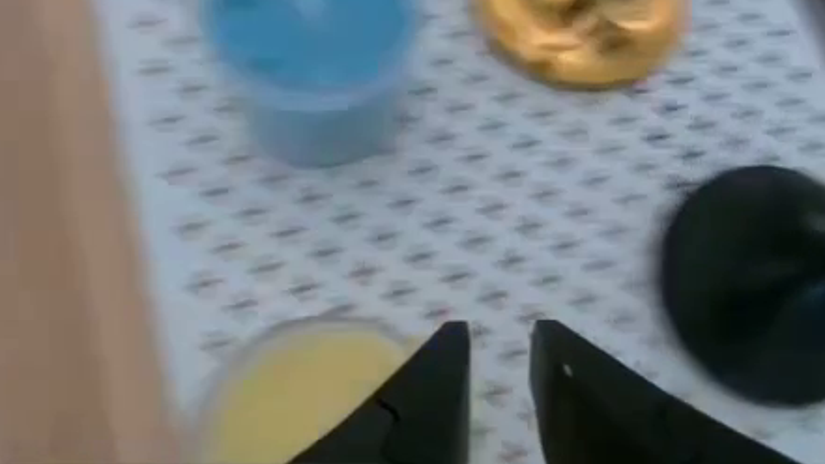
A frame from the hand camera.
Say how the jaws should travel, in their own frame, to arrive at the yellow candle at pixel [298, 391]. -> 0.046 metres left, 0.032 metres down, 0.031 metres forward
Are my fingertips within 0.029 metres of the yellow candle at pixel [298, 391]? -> no
